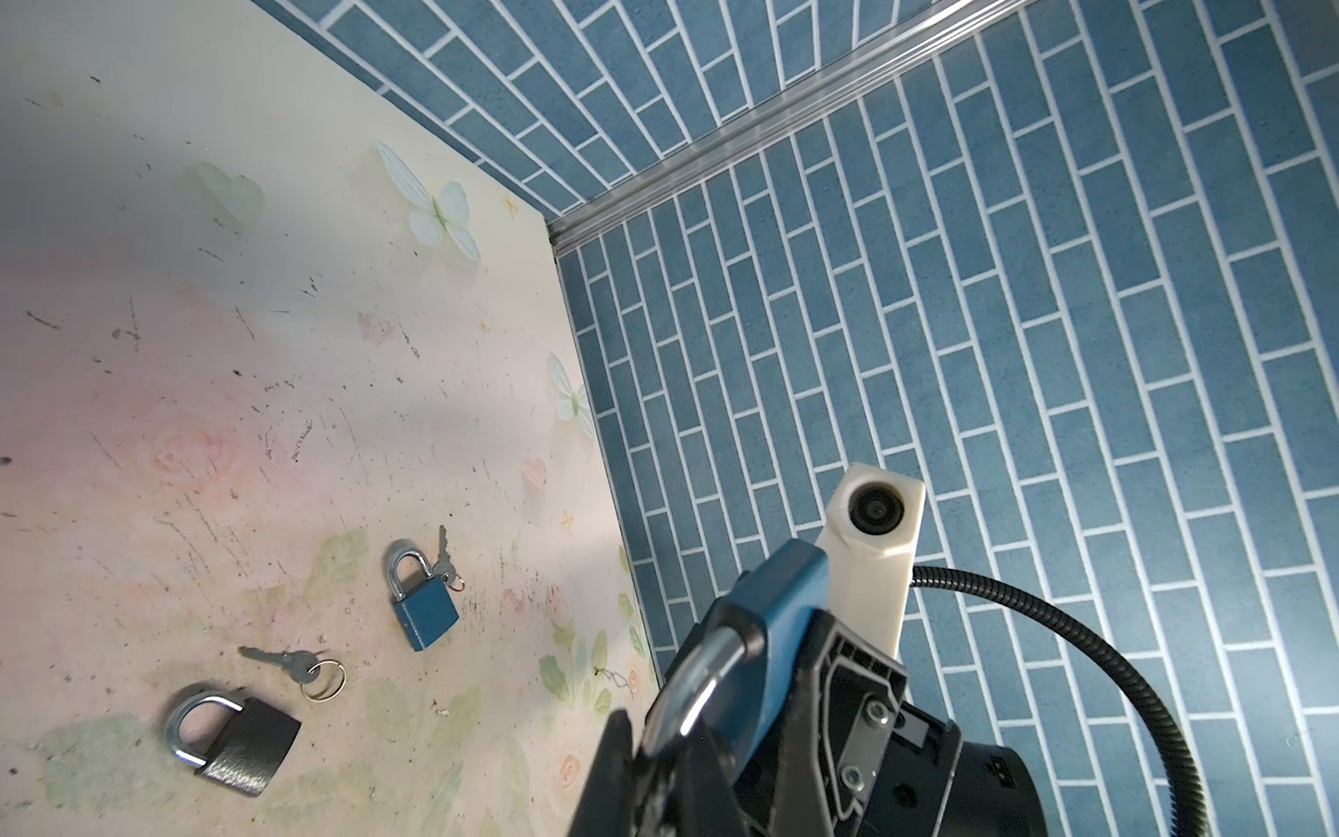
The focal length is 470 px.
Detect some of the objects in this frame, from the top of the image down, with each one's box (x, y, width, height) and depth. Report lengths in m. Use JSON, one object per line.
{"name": "blue padlock", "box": [386, 547, 73, 104], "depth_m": 0.326}
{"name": "metal key", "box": [239, 647, 80, 38], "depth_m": 0.258}
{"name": "black padlock", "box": [165, 690, 136, 107], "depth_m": 0.223}

